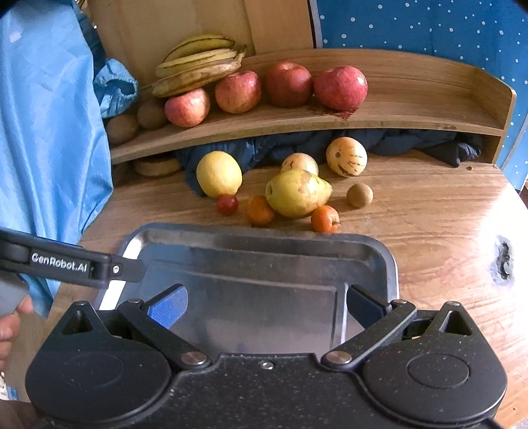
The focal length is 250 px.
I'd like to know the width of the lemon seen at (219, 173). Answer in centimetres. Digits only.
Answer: 5.4
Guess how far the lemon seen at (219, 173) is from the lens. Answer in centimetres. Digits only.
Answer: 27.2
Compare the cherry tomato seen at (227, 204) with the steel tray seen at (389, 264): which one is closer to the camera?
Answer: steel tray
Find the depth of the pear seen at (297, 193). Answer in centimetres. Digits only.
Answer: 22.8
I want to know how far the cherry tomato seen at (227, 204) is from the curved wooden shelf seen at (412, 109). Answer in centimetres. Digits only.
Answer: 28.0
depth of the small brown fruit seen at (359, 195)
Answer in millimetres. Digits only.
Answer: 250
